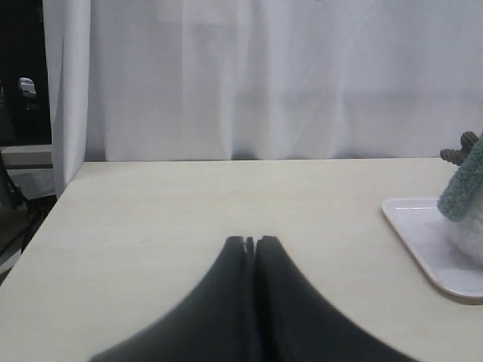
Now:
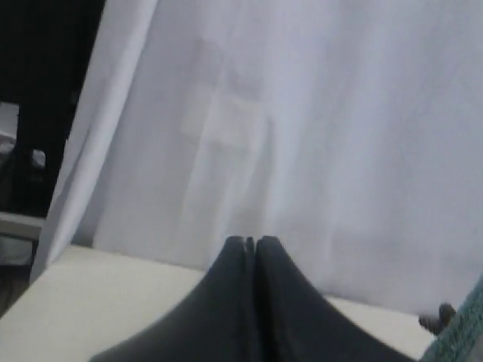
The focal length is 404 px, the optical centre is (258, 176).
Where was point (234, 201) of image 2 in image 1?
[233, 84]
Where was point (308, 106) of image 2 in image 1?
out of view
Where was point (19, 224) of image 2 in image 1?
[31, 155]
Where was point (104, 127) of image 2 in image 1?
[76, 32]
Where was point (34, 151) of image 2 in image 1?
[21, 81]
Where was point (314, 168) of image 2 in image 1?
[311, 28]
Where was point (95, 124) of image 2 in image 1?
[66, 31]
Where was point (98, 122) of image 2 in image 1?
[68, 28]
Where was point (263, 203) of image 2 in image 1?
[264, 80]
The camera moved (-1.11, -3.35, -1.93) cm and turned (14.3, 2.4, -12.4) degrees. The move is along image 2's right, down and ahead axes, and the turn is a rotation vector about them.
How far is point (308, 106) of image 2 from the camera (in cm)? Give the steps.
In image 1: out of view, so can't triangulate
Estimated depth ≈ 66.7 cm
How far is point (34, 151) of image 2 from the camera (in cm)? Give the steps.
In image 1: (21, 81)
Lens distortion: small
Without the rotation = (21, 81) rotated by (-14.3, -2.4, 12.4) degrees = (23, 133)
Disparity in y = 133 - 151 = -18 px
Pixels from centre = 133 - 176 = -43 px
Depth = (focal length · move down - pixels from centre · move ahead) / disparity = (404 · (-3.35) - (-43) · (-1.93)) / (-18) = (-1353.4 - 82.99) / (-18) = -1436.39 / (-18) = 79.8 cm
